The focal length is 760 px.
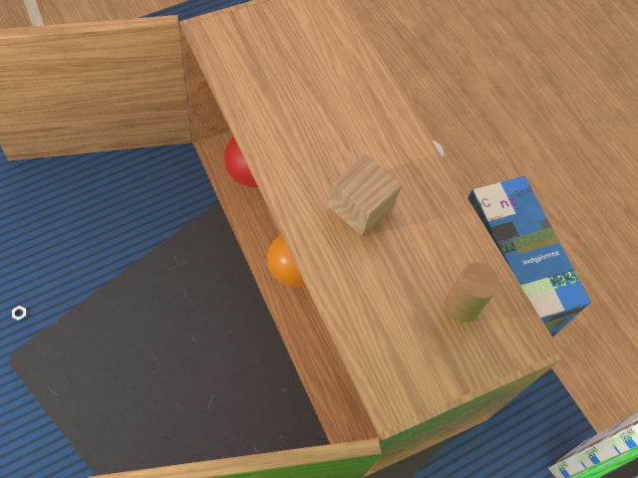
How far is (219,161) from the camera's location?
1.028m

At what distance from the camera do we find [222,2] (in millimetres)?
1164

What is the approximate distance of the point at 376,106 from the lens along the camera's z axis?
807mm

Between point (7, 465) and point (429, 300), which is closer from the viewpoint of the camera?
point (429, 300)

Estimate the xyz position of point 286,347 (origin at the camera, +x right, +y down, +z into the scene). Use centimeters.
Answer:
(-3.9, 13.1, 92.2)

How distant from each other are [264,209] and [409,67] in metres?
1.169

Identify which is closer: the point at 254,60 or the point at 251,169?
the point at 251,169

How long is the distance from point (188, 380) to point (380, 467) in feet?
0.795

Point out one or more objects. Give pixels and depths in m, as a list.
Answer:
- cylinder (472, 292): 0.656 m
- block (364, 194): 0.704 m

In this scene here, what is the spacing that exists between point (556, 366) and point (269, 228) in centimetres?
97.2

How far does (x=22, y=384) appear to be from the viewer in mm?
879

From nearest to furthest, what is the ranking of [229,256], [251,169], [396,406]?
[396,406] < [251,169] < [229,256]

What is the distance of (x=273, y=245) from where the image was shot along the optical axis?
0.924 meters

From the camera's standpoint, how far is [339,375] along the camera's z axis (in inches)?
35.84

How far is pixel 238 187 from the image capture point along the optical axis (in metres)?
1.013

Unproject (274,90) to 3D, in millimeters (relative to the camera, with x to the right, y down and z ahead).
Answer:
(-47, -157, 805)

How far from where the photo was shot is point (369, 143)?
0.785 m

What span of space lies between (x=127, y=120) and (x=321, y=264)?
0.395 metres
